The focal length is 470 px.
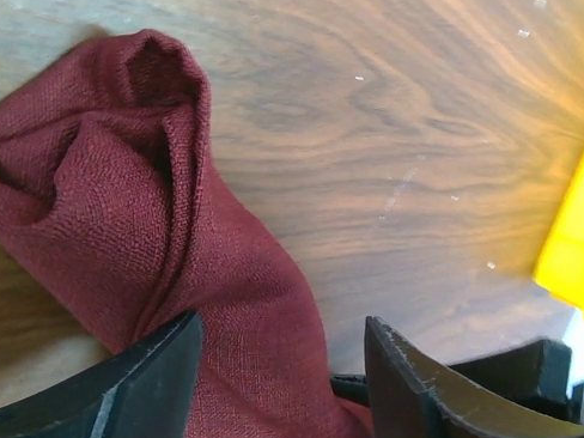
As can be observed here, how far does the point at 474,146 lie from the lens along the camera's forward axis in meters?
0.269

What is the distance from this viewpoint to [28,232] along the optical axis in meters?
0.111

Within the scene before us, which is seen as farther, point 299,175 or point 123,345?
point 299,175

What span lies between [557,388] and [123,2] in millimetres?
172

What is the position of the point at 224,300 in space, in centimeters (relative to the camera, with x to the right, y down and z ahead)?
(-2.1, 2.6, 14.8)

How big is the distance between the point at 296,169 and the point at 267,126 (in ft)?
0.077

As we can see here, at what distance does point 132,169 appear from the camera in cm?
12.0

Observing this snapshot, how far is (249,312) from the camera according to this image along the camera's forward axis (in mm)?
155

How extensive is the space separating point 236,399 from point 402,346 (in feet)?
0.234

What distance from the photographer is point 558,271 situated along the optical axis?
16.02 inches

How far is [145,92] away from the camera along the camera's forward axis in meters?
0.126

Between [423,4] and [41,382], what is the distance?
0.200 metres

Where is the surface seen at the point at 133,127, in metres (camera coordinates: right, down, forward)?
(-0.041, -0.023, 0.122)

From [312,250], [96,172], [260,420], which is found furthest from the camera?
[312,250]

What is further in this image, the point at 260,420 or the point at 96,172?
the point at 260,420

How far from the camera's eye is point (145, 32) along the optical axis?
0.123 meters

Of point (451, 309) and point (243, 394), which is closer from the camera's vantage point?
point (243, 394)

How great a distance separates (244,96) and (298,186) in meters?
0.044

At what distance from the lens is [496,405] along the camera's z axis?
0.250 feet

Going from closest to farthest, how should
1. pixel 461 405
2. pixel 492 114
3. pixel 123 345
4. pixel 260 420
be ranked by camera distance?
1. pixel 461 405
2. pixel 123 345
3. pixel 260 420
4. pixel 492 114

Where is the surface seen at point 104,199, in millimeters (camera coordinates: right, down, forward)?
(-46, -5, 115)

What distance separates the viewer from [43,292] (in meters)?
0.133

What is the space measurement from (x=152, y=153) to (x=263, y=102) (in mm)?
50
